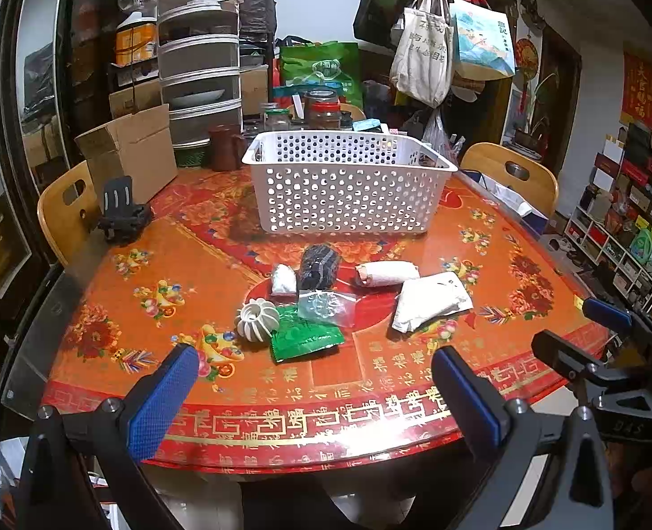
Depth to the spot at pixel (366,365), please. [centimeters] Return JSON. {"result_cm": 25.4}
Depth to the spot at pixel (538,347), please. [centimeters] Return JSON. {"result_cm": 12.9}
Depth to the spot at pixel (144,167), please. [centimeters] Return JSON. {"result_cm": 45.4}
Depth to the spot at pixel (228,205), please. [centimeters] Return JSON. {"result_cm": 48.5}
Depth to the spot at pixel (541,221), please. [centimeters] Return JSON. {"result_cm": 60.8}
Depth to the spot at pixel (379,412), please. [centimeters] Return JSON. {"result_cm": 21.6}
